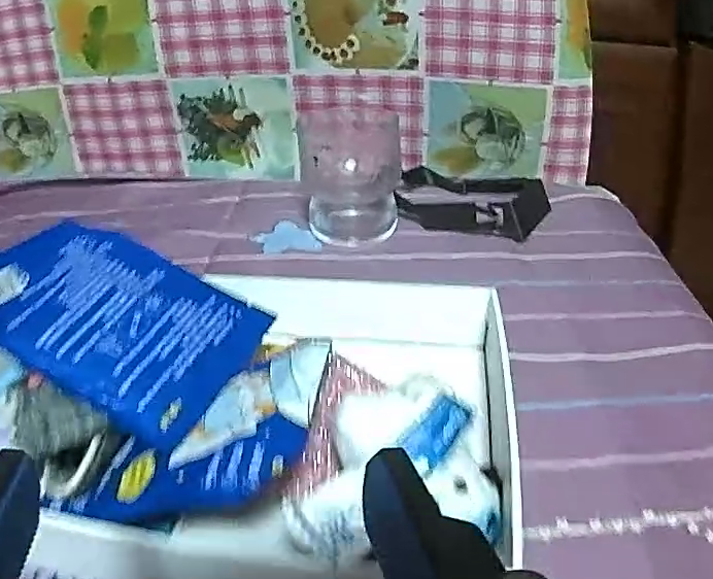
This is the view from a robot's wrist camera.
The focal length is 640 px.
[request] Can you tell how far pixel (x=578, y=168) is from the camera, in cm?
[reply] 61.4 centimetres
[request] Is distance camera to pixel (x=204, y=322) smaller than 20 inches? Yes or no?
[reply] yes
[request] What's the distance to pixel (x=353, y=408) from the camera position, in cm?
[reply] 23.8 centimetres
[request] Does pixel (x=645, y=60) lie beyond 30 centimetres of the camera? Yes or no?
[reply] yes
